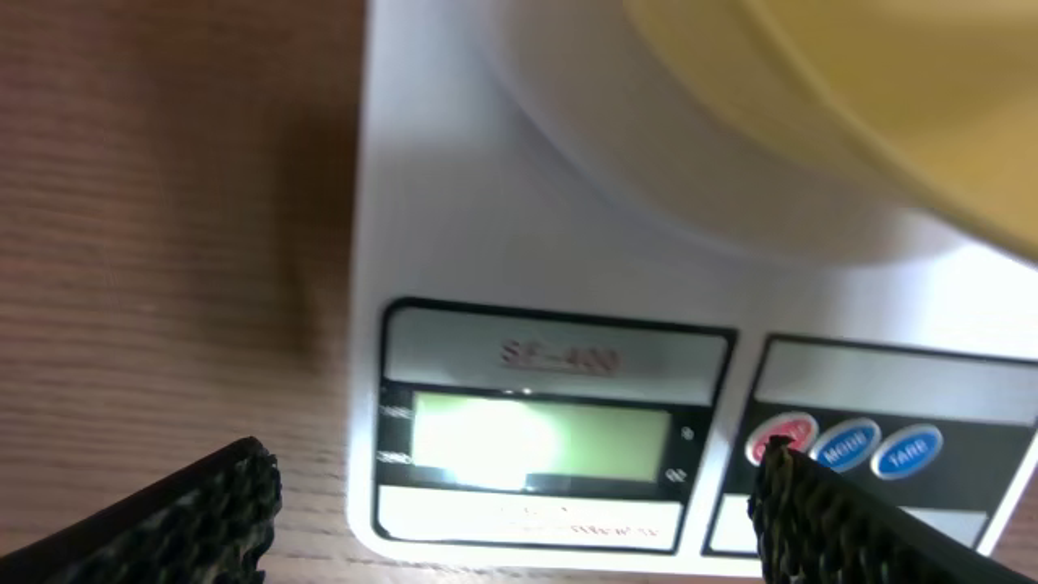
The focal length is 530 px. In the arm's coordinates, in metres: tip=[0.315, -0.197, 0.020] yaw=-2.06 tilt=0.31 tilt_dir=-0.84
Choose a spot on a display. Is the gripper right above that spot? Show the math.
Display: pixel (492, 438)
Where the gripper would land: (512, 450)
Error right in the image ~ -0.004 m
Error up in the image ~ 0.003 m
Image right, in the arm's axes = (cos(yaw), sin(yaw)) = (cos(-2.06), sin(-2.06)) = (-0.470, -0.883)
Image up, in the arm's axes = (-sin(yaw), cos(yaw)) = (0.883, -0.470)
Move = error right * image right + error up * image up = -0.004 * (-0.470, -0.883) + 0.003 * (0.883, -0.470) = (0.005, 0.002) m
New position = tip + move = (0.315, -0.197) + (0.005, 0.002) = (0.320, -0.195) m
Distance to move = sqrt(0.005**2 + 0.002**2) = 0.005 m
Lined up (within 0.02 m)? 0.005 < 0.02, so yes
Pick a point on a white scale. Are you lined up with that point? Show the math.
White scale: pixel (589, 343)
Where the gripper would land: (512, 450)
Error right in the image ~ 0.014 m
Error up in the image ~ 0.023 m
Image right, in the arm's axes = (cos(yaw), sin(yaw)) = (cos(-2.06), sin(-2.06)) = (-0.470, -0.883)
Image up, in the arm's axes = (-sin(yaw), cos(yaw)) = (0.883, -0.470)
Move = error right * image right + error up * image up = 0.014 * (-0.470, -0.883) + 0.023 * (0.883, -0.470) = (0.014, -0.023) m
New position = tip + move = (0.315, -0.197) + (0.014, -0.023) = (0.329, -0.220) m
Distance to move = sqrt(0.014**2 + (-0.023)**2) = 0.027 m
Lined up (within 0.02 m)? 0.027 >= 0.02, so no
